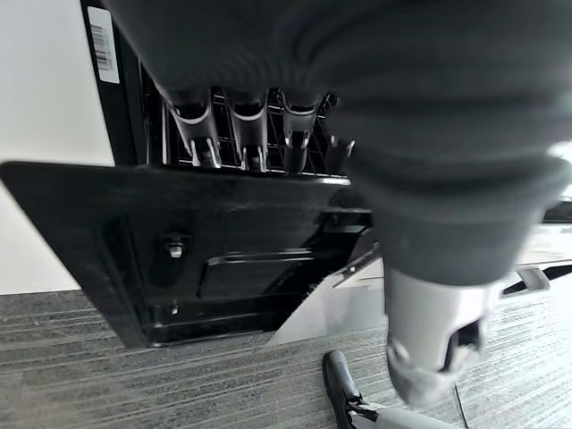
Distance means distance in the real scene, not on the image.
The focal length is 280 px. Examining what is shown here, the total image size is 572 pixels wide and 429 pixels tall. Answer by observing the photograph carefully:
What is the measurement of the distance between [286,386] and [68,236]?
0.708m

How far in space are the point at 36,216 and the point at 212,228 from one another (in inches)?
2.31

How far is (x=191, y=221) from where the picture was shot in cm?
11.7

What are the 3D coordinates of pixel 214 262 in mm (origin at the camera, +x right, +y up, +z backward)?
(-42, -18, -154)

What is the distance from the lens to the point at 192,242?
0.432 feet

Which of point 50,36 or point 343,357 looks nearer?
point 50,36

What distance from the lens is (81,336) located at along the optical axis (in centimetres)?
58.8

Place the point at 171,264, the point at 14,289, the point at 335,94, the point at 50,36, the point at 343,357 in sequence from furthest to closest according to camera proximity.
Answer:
the point at 343,357
the point at 14,289
the point at 50,36
the point at 171,264
the point at 335,94

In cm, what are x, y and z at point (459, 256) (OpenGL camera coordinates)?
(3.8, -0.6, -6.4)

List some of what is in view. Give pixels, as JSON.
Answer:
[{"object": "black door panel", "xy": [222, 258]}]

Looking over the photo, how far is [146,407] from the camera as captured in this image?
0.585 meters

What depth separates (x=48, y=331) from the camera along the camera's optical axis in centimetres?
56.9

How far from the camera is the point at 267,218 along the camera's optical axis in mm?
124

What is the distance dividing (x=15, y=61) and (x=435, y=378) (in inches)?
14.56

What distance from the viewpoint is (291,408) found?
673 millimetres

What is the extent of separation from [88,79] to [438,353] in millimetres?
339

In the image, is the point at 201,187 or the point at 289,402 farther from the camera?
the point at 289,402

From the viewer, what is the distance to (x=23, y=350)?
543 mm
